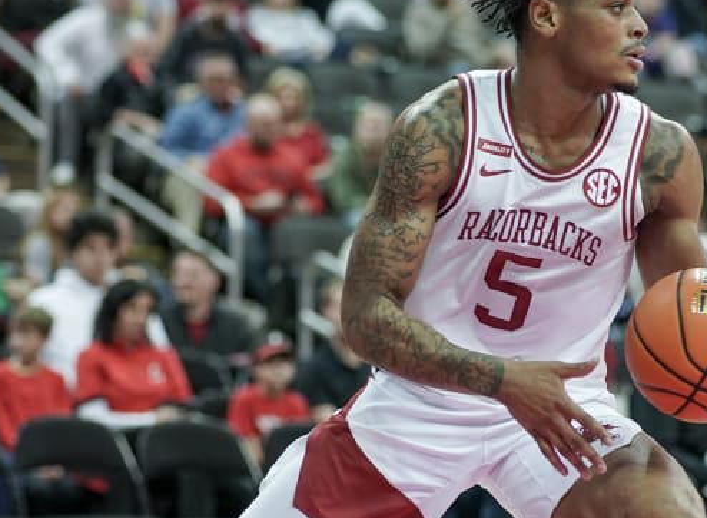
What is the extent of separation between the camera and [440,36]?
1479 centimetres

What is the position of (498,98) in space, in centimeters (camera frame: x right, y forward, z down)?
(39, 508, -43)

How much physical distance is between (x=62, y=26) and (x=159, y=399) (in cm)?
429

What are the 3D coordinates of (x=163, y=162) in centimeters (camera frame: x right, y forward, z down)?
(-119, 1205, -61)

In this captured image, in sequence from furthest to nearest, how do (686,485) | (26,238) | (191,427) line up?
(26,238)
(191,427)
(686,485)

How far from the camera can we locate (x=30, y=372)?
31.3 feet

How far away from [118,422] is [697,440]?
2.84 m

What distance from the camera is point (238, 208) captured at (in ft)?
37.8

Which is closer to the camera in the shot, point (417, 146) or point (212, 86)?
point (417, 146)

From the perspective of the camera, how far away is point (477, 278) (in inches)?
197

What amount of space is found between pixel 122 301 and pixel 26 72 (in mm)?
4097

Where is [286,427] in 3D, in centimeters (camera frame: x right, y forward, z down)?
(-31, 897, 79)

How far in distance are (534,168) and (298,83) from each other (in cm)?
799

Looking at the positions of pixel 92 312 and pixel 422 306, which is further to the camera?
pixel 92 312

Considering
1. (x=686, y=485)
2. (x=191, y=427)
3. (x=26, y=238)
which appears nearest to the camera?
(x=686, y=485)

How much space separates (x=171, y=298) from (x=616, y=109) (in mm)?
6507

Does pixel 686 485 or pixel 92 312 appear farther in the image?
pixel 92 312

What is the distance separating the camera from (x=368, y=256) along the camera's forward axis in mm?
4930

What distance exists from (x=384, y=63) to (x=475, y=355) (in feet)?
32.9

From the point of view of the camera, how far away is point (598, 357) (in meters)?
4.97

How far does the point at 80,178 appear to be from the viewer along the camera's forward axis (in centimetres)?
1300

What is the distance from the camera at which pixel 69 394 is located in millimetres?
9711

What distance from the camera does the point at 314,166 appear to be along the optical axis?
42.4 feet
